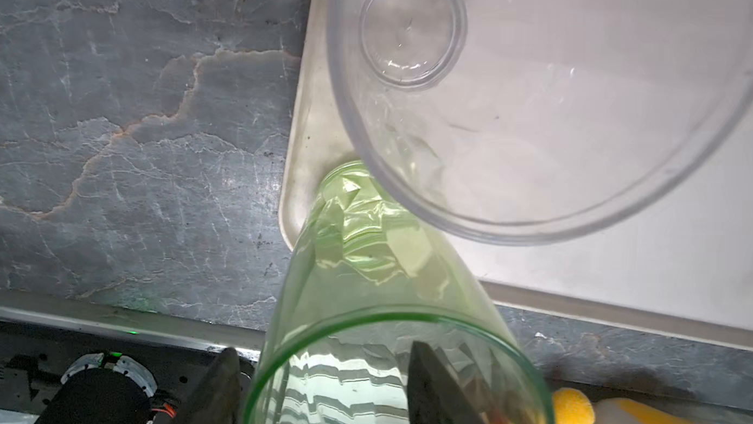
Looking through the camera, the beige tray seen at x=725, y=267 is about 239mm away.
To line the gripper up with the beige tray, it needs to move 263mm right.
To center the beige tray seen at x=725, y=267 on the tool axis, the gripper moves 263mm right and 77mm down.
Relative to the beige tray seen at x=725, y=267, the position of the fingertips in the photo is lower.
